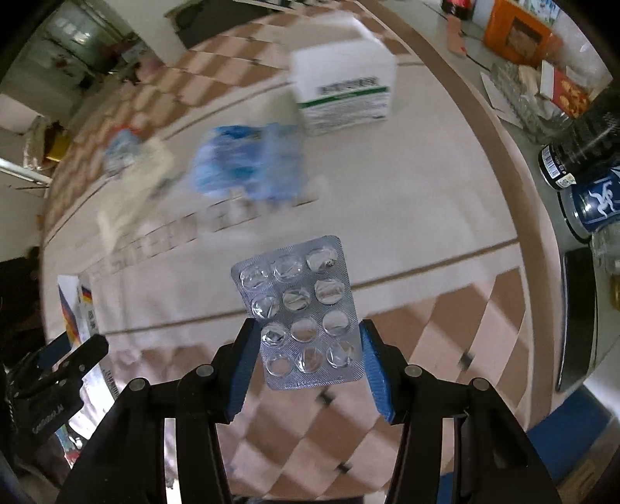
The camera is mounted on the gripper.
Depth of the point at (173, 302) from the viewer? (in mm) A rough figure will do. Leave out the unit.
210
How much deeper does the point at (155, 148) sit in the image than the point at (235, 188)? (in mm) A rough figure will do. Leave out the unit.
32
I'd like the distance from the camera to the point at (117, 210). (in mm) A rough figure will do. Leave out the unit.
244
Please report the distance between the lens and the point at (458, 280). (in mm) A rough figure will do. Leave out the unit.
169
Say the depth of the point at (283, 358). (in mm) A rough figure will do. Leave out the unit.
129
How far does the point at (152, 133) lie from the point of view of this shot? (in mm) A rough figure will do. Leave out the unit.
251
